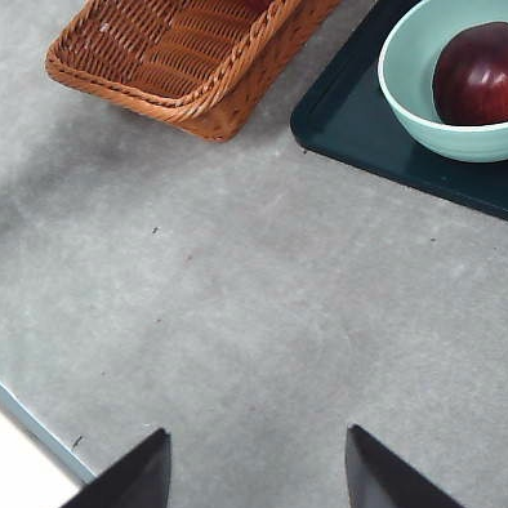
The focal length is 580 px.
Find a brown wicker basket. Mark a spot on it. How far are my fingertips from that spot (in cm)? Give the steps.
Where the fingertips would meet: pixel (260, 447), depth ≈ 12.3 cm
Brown wicker basket: pixel (191, 65), depth ≈ 48.8 cm
Forward = object depth − fingertip depth = 48.8 − 12.3 = 36.5 cm
Right of the fingertips ≈ -5.4 cm
Down from the fingertips ≈ -23.3 cm
Total distance = √(forward² + right² + down²) = √(36.5² + (-5.4)² + (-23.3)²) = 43.6 cm
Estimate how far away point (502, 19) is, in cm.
35.1
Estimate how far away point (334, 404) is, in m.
0.32
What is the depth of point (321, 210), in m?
0.38
